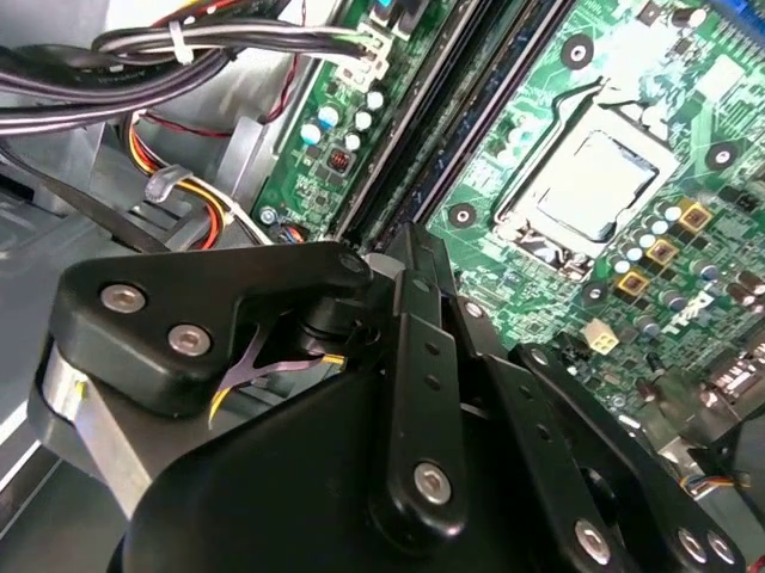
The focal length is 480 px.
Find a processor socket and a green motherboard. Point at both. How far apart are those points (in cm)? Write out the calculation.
Processor socket: at (599, 166), depth ~ 18.9 cm
Green motherboard: at (601, 220), depth ~ 19.9 cm
Gap across the image ~ 2.1 cm
Depth gap = 19.9 - 18.9 = 1.0 cm
Distance = sqrt(gap across the image**2 + depth gap**2) = sqrt(2.1**2 + 1.0**2) = 2.3 cm
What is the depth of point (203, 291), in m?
0.084
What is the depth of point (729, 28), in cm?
16.8
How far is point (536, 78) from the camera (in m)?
0.179
